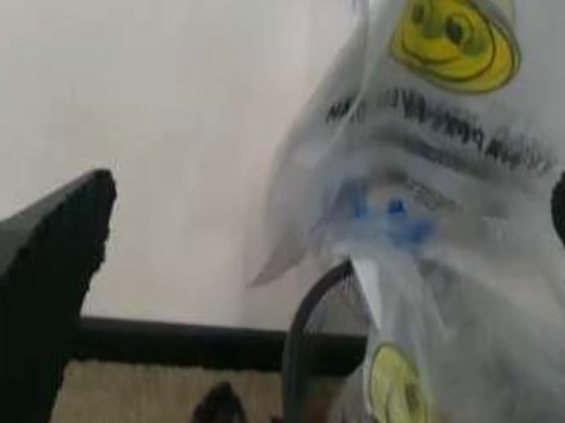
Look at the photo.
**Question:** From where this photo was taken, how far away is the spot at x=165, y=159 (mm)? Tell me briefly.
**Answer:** Approximately 515 mm.

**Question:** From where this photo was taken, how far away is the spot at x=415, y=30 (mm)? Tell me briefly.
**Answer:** Approximately 461 mm.

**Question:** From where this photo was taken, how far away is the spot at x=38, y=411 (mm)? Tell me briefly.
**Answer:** Approximately 97 mm.

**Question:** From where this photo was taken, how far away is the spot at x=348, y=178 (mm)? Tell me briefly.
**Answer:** Approximately 508 mm.

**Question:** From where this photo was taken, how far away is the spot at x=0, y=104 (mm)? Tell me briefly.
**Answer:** Approximately 466 mm.

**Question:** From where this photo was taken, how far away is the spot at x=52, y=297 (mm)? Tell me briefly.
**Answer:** Approximately 101 mm.

